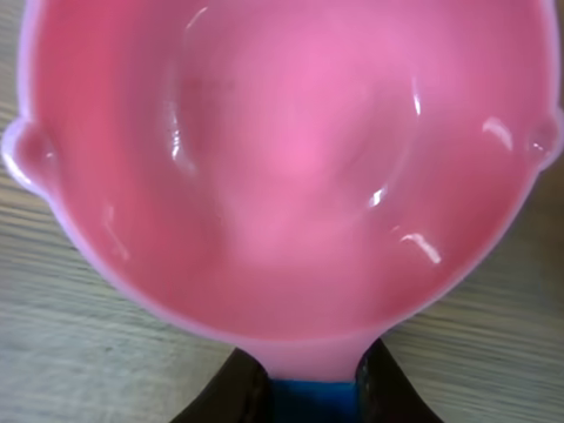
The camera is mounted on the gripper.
Range to the spot at pixel (548, 206)? No need to be exact. Say it as you would aloud.
=> five inches
Where along the depth axis is the spot at pixel (504, 329), counting from the camera? No need to be exact. Say it as you would aloud.
=> five inches
Looking at this photo, what's the depth of the spot at pixel (555, 367)? No need to be exact. Say it as you would aloud.
=> five inches
Checking: how far is the spot at pixel (353, 355) from my camera right now? No need to be exact. Say it as you would aloud.
=> three inches
Roughly how far is the spot at pixel (504, 329) from the spot at pixel (463, 397) in the actual scene? No need to be exact. Say it as you would aloud.
=> one inch
Is the spot at pixel (193, 374) less than 3 inches away from where the picture was taken? True or false?
=> false
What distance is the spot at pixel (548, 267) from the camera at? No need to be exact. Say it as you would aloud.
=> five inches
